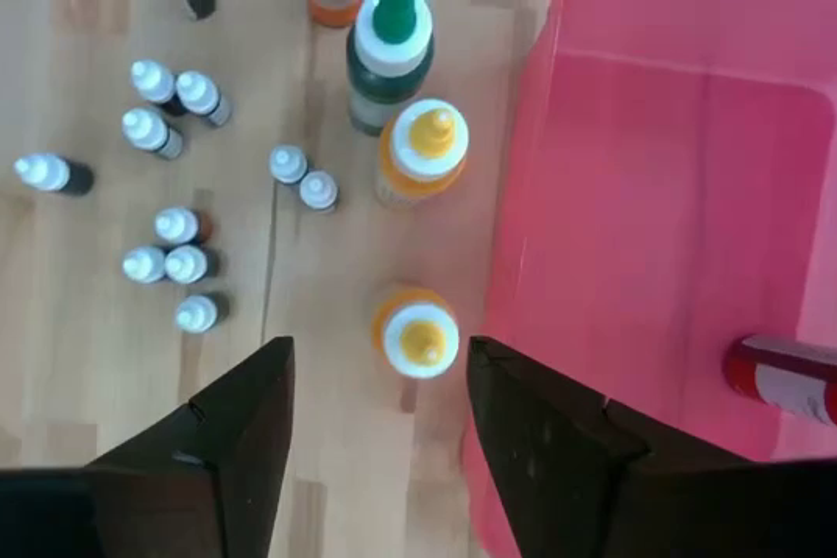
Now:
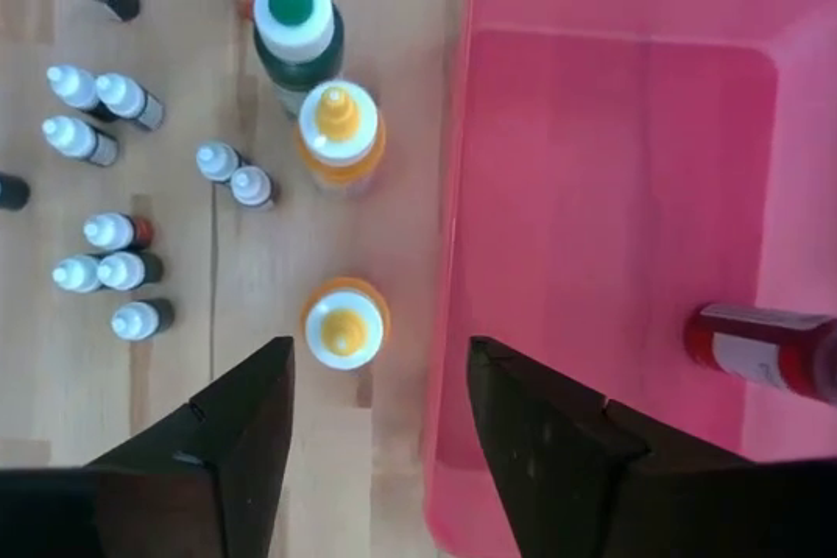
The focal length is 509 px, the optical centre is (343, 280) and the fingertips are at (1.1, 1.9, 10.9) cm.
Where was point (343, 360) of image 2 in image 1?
[424, 370]
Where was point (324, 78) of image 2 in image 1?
[411, 93]
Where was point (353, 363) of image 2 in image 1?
[431, 373]
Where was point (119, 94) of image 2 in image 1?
[198, 91]
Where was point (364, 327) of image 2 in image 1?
[444, 339]
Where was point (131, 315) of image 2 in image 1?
[195, 308]
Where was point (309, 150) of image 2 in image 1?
[395, 163]
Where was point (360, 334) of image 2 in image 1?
[441, 346]
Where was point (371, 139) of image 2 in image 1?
[460, 158]
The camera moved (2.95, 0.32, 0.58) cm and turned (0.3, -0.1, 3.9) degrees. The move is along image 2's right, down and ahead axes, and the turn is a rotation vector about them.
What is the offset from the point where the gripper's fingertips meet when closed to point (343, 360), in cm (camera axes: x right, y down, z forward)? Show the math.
In image 1: (424, 370)
Lens distortion: small
With the camera's turn undone = (424, 370) rotated by (-0.3, 0.1, -3.9) degrees = (431, 367)
Parallax in x = 431 - 343 = 88 px
Pixels from centre = 431 - 343 = 88 px
Depth = (focal length · move right - pixels from centre · move ahead) / parallax = (509 · 2.95 - 88 · 0.58) / 88 = (1501.55 - 51.04) / 88 = 1450.51 / 88 = 16.5 cm
Right of the camera = (x - centre x) · depth / focal length = (343 - 343) · 16.5 / 509 = 0.0 cm
Down from the camera = (y - centre y) · depth / focal length = (360 - 280) · 16.5 / 509 = 2.6 cm
From the fingertips = (right, down, depth) - fingertips = (0.0, 2.6, 16.5) - (1.1, 1.9, 10.9) = (-1.1, 0.7, 5.6) cm
Between the fingers? no
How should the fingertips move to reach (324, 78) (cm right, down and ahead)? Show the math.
In image 1: (411, 93)
Lens distortion: small
With the camera's turn undone = (411, 93) rotated by (-0.3, 0.1, -3.9) degrees = (399, 92)
Parallax in x = 399 - 324 = 75 px
Pixels from centre = 399 - 343 = 56 px
Depth = (focal length · move right - pixels from centre · move ahead) / parallax = (509 · 2.95 - 56 · 0.58) / 75 = (1501.55 - 32.48) / 75 = 1469.07 / 75 = 19.6 cm
Right of the camera = (x - centre x) · depth / focal length = (324 - 343) · 19.6 / 509 = -0.7 cm
Down from the camera = (y - centre y) · depth / focal length = (78 - 280) · 19.6 / 509 = -7.8 cm
From the fingertips = (right, down, depth) - fingertips = (-0.7, -7.8, 19.6) - (1.1, 1.9, 10.9) = (-1.8, -9.7, 8.7) cm
Between the fingers? no
